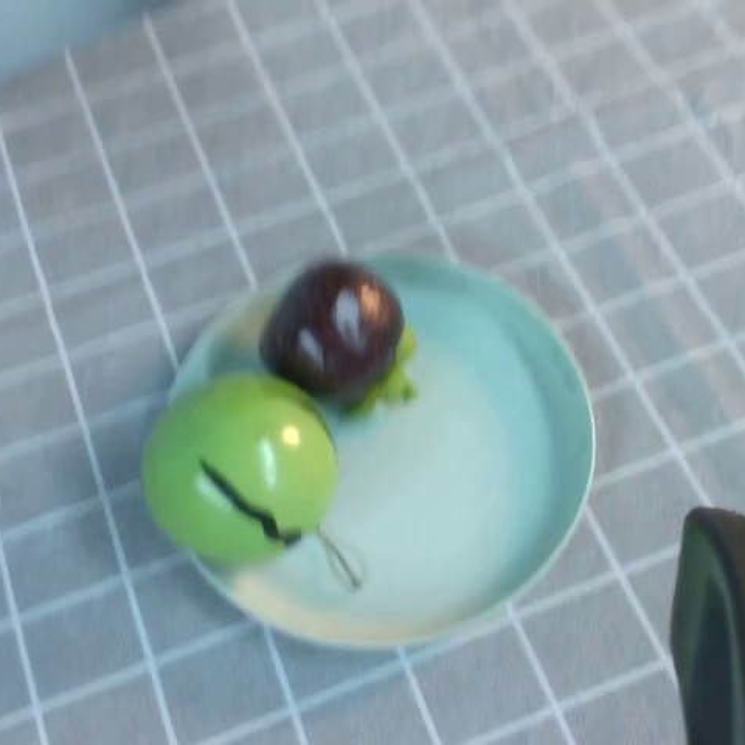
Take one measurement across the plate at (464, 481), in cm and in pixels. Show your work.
Real span ~ 18.5 cm
Edge pixels: (331, 645), (522, 299)
Span in pixels = sqrt((522 - 331)**2 + (645 - 299)**2) = 395 px
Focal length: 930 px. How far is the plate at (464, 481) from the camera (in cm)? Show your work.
Distance = focal length * real span / span in pixels = 930 * 18.5 / 395 = 43.6 cm
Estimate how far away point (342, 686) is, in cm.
39.6
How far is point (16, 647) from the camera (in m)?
0.417
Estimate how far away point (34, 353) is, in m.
0.484
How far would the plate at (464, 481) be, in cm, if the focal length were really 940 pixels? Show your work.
Distance = focal length * real span / span in pixels = 940 * 18.5 / 395 = 44.0 cm
